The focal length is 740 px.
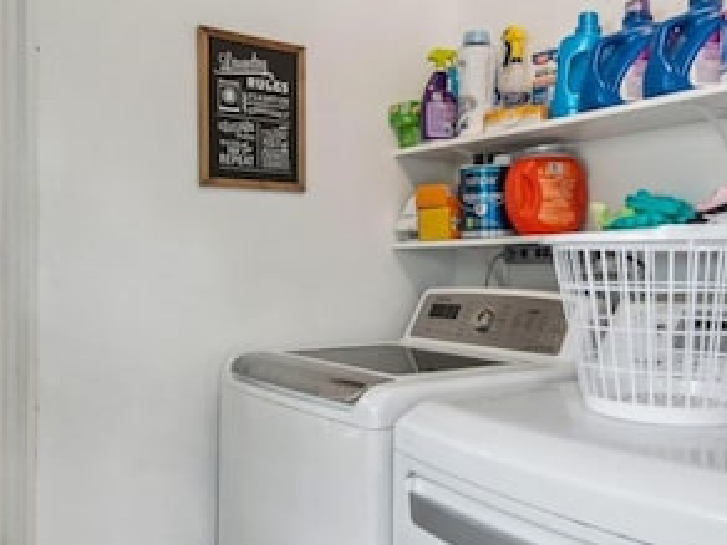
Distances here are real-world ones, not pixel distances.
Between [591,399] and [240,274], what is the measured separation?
1.03m

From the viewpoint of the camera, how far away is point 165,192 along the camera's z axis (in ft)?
6.03

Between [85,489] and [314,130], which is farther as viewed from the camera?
[314,130]

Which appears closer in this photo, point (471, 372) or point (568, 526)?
point (568, 526)

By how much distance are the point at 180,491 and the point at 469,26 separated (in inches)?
63.2

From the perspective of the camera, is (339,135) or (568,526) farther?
(339,135)

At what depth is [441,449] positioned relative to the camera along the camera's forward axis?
1.17 m

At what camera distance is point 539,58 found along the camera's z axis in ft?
6.42

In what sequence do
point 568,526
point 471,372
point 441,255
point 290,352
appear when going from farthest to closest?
1. point 441,255
2. point 290,352
3. point 471,372
4. point 568,526

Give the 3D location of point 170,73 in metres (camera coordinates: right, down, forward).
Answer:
(-0.47, -0.49, 1.83)

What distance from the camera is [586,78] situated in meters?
1.75

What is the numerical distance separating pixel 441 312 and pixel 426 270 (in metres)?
0.26

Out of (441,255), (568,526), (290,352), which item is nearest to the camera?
(568,526)

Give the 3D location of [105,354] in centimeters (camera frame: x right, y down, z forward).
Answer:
(-59, 19, 177)

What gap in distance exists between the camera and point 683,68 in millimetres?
1528

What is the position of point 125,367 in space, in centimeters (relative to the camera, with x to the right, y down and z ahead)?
(-55, 22, 179)

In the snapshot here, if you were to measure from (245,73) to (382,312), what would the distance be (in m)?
0.79

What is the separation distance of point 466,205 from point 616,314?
837 millimetres

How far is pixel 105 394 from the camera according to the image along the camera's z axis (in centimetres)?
177

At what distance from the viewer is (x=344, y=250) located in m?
2.14

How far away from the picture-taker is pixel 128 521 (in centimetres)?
180

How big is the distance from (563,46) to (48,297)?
135 centimetres

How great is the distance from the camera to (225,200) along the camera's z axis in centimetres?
192
